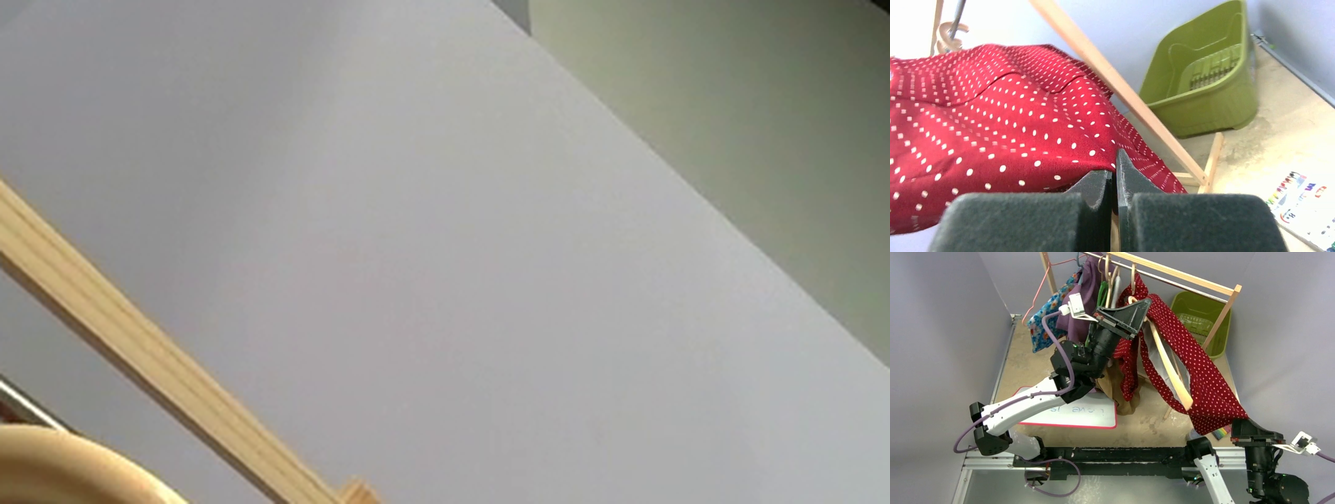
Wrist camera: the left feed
> Give me the range from the camera to the spot at (288, 406). Use inches. Format: JSON
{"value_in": 29}
> Give me the range from the camera to the spot at (94, 14). Use inches. Format: JSON
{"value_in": 32}
> Give me the range from the camera to the spot at (591, 488). Use inches. Format: JSON
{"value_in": 28}
> Give me the range from the camera to the spot at (525, 372). Use inches. Format: JSON
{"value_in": 29}
